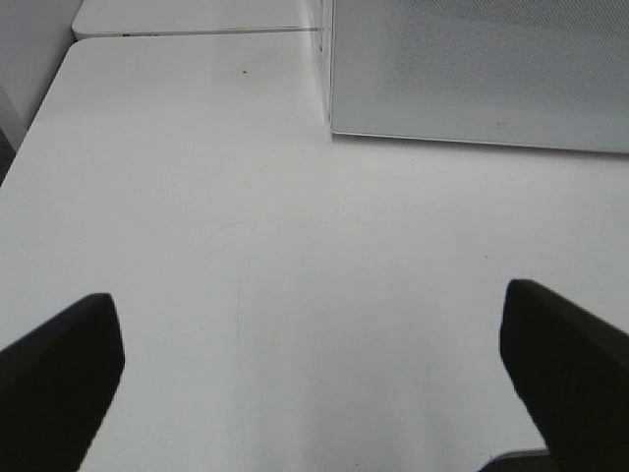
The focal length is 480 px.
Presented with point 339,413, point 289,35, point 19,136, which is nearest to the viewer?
point 339,413

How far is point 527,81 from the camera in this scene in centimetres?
47.6

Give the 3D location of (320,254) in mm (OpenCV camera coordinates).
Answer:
(7, 36, 440)

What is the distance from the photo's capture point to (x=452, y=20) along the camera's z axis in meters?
0.436

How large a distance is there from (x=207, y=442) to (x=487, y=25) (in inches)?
16.28

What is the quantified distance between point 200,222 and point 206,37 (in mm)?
358

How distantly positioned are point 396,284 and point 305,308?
8.1 cm

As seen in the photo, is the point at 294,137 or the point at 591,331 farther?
the point at 294,137

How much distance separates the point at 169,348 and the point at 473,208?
0.992ft

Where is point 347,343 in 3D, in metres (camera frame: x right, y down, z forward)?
(0.027, 0.101, 0.381)

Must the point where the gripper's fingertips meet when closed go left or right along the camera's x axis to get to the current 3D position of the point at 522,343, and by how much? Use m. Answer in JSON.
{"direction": "right", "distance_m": 0.048}

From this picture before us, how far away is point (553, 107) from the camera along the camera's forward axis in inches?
19.26

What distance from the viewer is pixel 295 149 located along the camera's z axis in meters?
0.537

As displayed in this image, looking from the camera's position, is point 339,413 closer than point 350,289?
Yes

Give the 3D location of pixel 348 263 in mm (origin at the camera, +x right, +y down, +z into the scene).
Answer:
(32, 43, 433)

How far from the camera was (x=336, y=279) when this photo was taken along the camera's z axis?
421 mm

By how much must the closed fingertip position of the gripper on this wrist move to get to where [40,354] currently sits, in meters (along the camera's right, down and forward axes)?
(-0.049, -0.006, -0.031)

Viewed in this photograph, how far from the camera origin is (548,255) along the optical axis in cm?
43.2

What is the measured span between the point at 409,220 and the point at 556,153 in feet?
0.622

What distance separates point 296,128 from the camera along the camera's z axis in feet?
1.848

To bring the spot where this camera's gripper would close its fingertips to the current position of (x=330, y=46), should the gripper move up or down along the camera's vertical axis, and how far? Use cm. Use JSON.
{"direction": "up", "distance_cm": 19.3}

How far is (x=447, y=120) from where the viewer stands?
0.517m

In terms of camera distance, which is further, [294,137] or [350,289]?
[294,137]

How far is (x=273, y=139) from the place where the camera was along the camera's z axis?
0.551 meters

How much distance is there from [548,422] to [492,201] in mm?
398

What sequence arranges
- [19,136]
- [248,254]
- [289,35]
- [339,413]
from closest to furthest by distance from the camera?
1. [339,413]
2. [248,254]
3. [19,136]
4. [289,35]

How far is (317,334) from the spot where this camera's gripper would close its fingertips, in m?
0.273
